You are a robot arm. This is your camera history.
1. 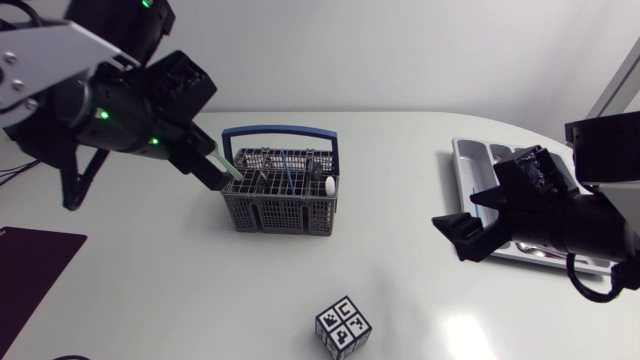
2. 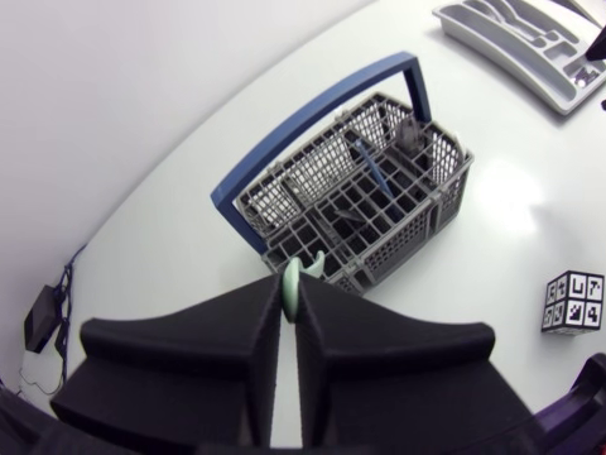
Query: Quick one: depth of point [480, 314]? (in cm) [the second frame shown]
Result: 27.7
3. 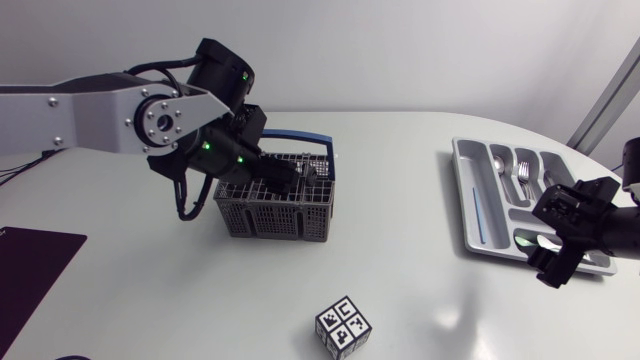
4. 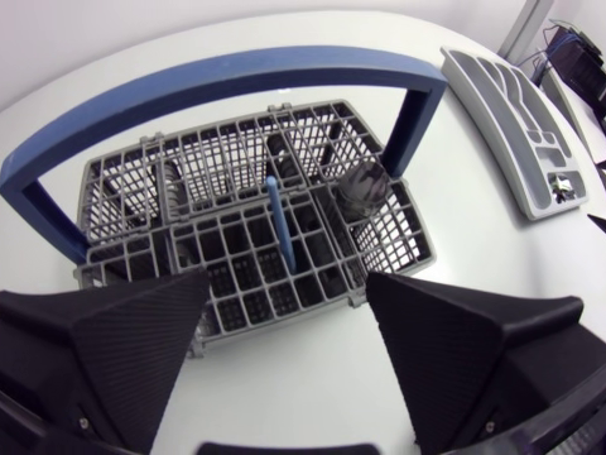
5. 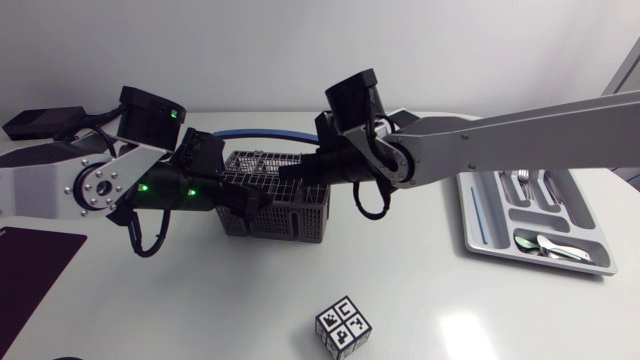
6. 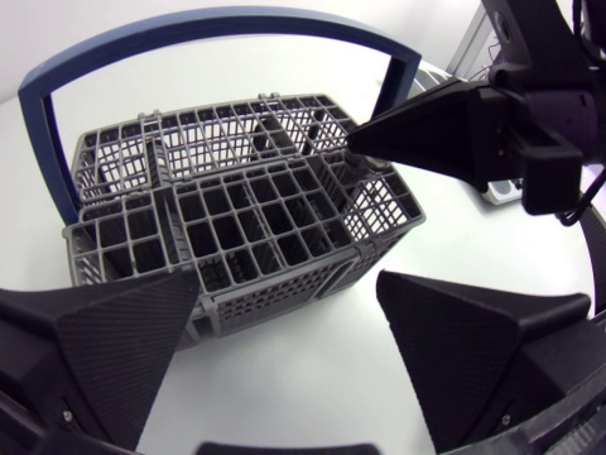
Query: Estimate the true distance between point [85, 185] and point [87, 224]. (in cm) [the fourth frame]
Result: 3.3
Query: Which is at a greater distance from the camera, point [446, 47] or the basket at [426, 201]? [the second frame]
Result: point [446, 47]
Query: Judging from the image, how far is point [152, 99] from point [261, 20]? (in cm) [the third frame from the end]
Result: 55.5
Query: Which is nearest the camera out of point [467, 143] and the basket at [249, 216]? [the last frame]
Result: point [467, 143]
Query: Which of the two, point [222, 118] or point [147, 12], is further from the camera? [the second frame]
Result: point [222, 118]
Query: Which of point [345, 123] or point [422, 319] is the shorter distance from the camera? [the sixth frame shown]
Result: point [422, 319]
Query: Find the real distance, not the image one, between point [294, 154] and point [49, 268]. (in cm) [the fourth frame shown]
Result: 31.0
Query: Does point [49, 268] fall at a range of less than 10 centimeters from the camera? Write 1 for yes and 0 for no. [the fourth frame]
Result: 0
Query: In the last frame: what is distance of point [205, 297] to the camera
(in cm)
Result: 12.5
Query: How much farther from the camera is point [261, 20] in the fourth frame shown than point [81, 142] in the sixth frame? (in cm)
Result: 32.0
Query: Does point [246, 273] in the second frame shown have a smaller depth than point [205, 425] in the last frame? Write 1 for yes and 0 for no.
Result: 0
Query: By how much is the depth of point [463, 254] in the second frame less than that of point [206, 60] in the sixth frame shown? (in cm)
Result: 14.5
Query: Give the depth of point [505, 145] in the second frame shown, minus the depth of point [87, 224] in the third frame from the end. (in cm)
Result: 18.7
